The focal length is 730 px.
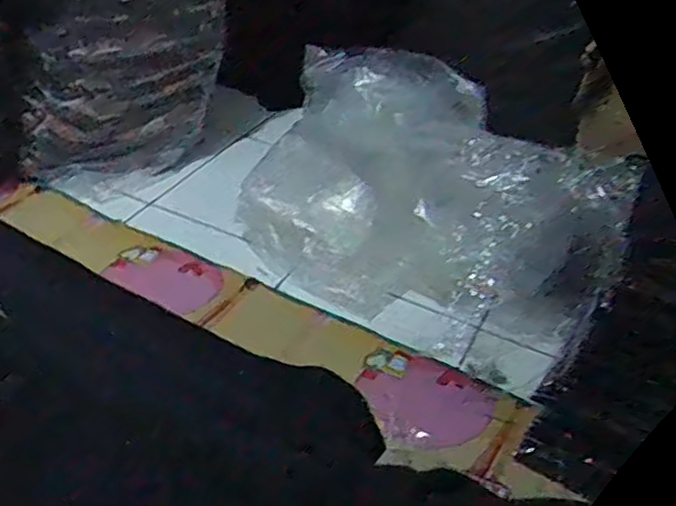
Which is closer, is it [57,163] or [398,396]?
[398,396]

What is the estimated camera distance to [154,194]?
131.6 cm

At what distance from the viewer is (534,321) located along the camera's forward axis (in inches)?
40.63

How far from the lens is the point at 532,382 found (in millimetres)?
954

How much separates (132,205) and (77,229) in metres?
0.153

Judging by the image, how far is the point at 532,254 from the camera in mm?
989

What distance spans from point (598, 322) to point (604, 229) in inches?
10.16

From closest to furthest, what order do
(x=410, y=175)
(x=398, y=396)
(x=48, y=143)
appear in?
1. (x=398, y=396)
2. (x=48, y=143)
3. (x=410, y=175)

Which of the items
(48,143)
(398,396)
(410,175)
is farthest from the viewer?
(410,175)

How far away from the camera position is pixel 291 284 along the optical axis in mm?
1107

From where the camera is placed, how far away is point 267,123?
1565 mm

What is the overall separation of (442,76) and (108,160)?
0.638 m

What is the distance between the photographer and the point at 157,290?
1136mm

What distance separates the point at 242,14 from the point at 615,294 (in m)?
0.912

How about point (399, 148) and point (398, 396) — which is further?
point (399, 148)

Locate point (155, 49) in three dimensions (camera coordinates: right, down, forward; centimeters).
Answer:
(-31.9, -35.5, 126.6)

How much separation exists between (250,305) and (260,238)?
120 millimetres

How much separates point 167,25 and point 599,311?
87.6 centimetres

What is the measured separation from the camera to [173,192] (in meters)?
1.281

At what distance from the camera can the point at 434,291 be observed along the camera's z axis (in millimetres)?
1070

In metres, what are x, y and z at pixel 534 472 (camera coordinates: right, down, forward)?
(0.230, 0.257, 0.849)

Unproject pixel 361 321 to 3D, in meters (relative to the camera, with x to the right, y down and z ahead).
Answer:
(0.036, 0.105, 1.116)

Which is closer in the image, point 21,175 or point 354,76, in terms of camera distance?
point 21,175
